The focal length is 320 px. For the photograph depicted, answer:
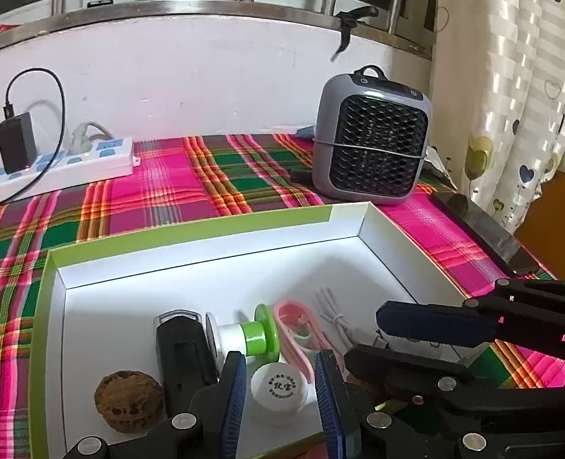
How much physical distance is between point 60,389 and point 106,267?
0.086 metres

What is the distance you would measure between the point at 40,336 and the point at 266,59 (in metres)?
0.468

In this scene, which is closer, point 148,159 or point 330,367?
point 330,367

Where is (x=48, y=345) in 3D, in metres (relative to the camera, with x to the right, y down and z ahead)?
(-0.123, 0.055, 0.123)

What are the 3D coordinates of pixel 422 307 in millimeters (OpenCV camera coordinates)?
(67, 35, 137)

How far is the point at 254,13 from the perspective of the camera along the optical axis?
15.63 inches

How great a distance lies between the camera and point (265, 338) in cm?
14.4

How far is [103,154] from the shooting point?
323 mm

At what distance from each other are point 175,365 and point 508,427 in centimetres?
13.9

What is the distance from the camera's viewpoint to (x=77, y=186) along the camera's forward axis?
1.018 ft

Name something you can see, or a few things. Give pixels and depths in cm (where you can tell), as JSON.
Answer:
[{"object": "black key fob", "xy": [181, 357], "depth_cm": 13.2}, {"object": "white cable", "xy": [336, 321]}, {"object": "grey fan heater", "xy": [372, 141], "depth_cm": 29.3}, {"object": "walnut", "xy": [130, 401], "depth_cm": 10.6}, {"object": "small white jar", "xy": [279, 388], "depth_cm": 12.8}, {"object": "power strip", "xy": [52, 176], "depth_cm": 28.9}]

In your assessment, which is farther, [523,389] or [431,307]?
[431,307]

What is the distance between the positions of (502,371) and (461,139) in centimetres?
39.5

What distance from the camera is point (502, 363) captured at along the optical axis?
0.570 feet

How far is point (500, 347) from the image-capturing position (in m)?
0.186

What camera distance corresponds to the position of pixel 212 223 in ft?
0.669

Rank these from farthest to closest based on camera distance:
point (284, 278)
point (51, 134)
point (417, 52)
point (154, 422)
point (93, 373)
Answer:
point (417, 52), point (51, 134), point (284, 278), point (93, 373), point (154, 422)

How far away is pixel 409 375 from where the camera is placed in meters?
0.105
